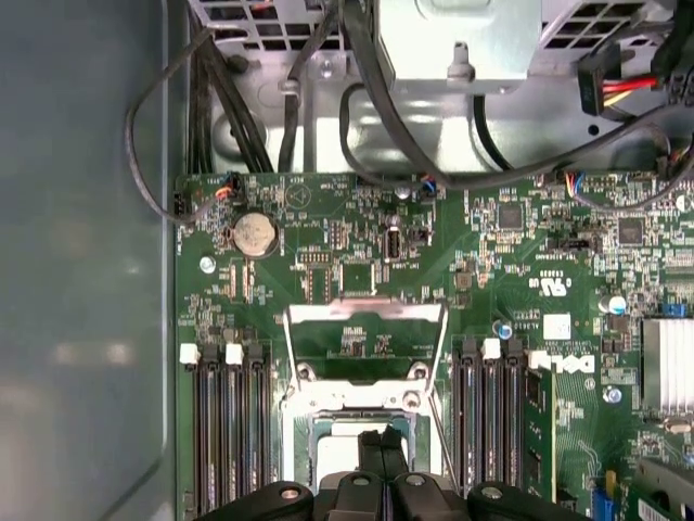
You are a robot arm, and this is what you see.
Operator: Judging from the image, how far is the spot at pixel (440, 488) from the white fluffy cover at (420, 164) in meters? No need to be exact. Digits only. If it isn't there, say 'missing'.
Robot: missing
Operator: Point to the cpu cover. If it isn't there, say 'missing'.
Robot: (365, 308)
